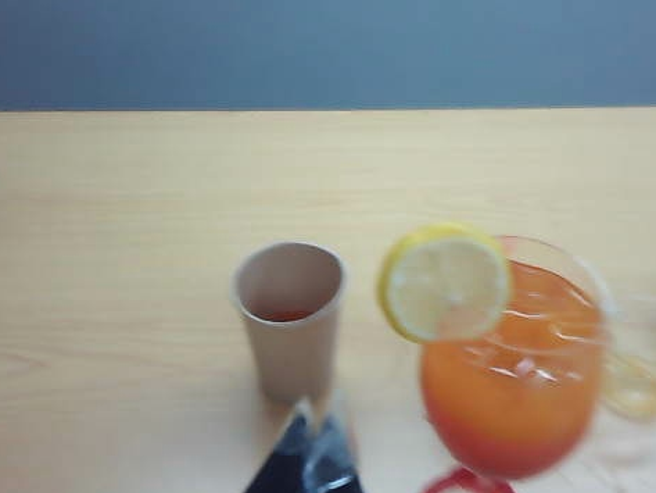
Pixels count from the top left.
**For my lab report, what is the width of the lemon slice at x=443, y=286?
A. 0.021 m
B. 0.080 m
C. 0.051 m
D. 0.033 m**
C

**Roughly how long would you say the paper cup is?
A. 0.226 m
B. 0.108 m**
B

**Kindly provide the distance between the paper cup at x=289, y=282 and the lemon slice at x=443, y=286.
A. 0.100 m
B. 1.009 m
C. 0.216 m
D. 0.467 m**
C

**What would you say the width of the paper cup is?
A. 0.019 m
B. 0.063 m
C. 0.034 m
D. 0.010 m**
B

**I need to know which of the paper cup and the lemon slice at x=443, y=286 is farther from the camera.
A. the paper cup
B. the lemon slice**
A

